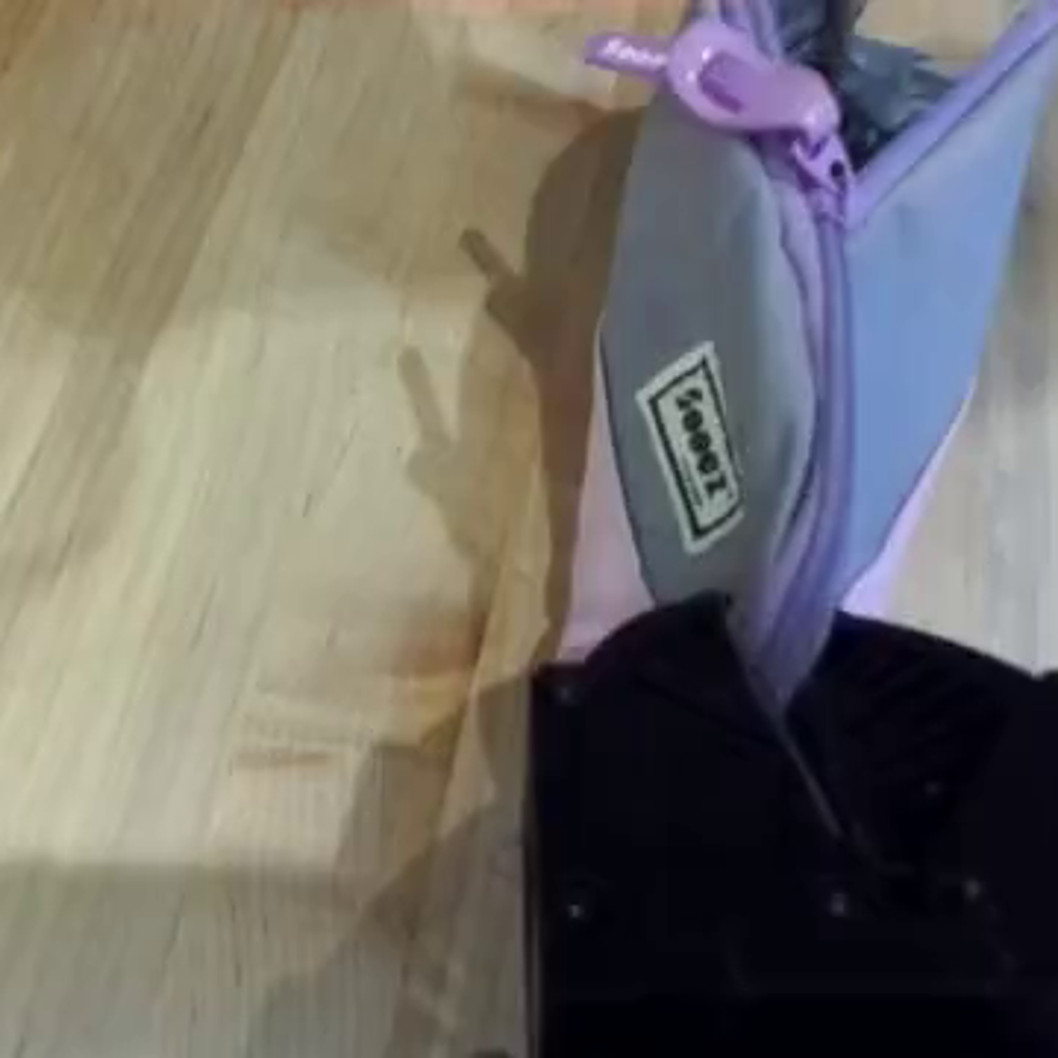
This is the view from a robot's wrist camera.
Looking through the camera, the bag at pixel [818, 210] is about 7.1 in away.
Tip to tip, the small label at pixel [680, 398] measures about 1.3 in.
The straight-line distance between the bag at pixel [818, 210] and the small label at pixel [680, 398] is 1.5 in.
